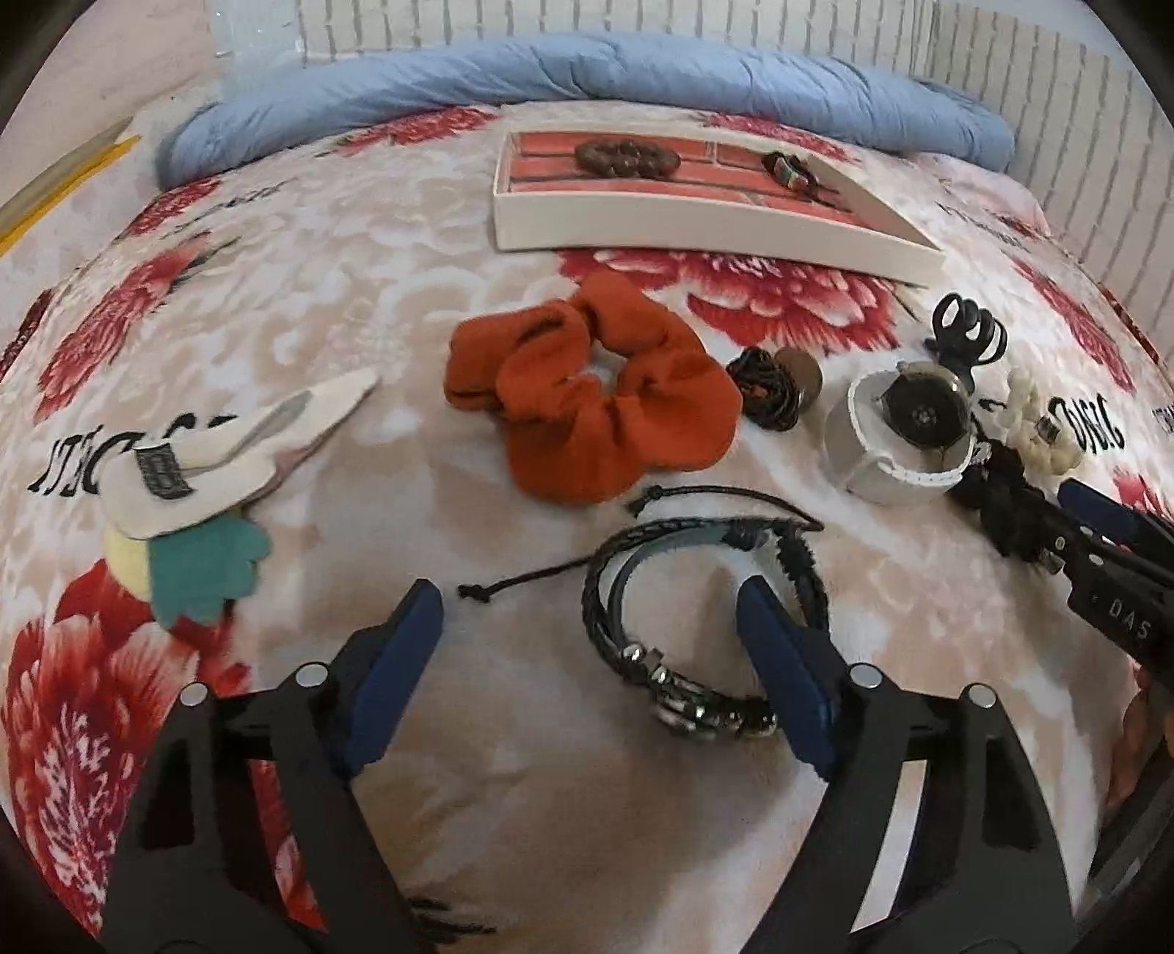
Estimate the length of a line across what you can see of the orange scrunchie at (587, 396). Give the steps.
Real size ≈ 6.2 cm
Edge pixels: (557, 298), (627, 489)
Size in the image = √((627 − 557)² + (489 − 298)²) = 203 px
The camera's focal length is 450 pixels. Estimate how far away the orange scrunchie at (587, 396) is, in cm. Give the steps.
Distance = focal length × real size ÷ size in the image = 450 × 6.2 ÷ 203 = 13.7 cm
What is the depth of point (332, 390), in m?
0.153
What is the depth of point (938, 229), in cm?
34.7
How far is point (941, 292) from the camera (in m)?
0.263
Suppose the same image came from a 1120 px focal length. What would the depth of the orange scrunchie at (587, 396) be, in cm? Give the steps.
Distance = focal length × real size ÷ size in the image = 1120 × 6.2 ÷ 203 = 34.2 cm
